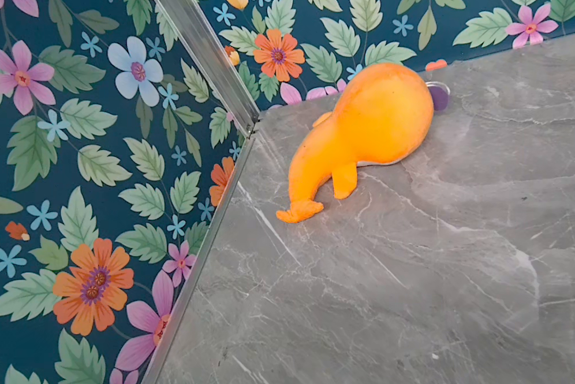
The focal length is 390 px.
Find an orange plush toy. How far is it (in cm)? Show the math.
Pixel: (373, 130)
Opposite edges: (289, 222), (418, 75)
Apparent size = sqrt((418 - 289)^2 + (222 - 75)^2) = 196 px
Real size ≈ 22.1 cm
Distance = focal length * real size / apparent size = 390 * 22.1 / 196 = 44.0 cm
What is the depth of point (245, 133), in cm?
73.5
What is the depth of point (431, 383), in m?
0.31
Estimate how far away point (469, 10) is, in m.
0.54
